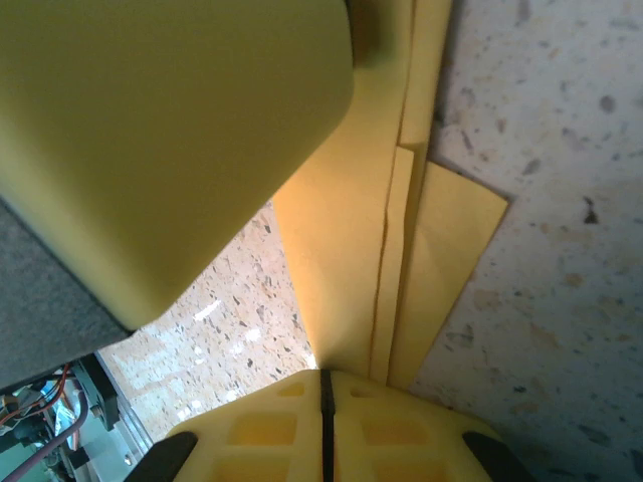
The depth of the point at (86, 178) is 3.0 cm.
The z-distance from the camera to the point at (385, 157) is 6.0 cm.
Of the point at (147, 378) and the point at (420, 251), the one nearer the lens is the point at (420, 251).
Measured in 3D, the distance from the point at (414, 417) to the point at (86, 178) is 6.2 cm.
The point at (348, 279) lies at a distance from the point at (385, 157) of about 2.5 cm.
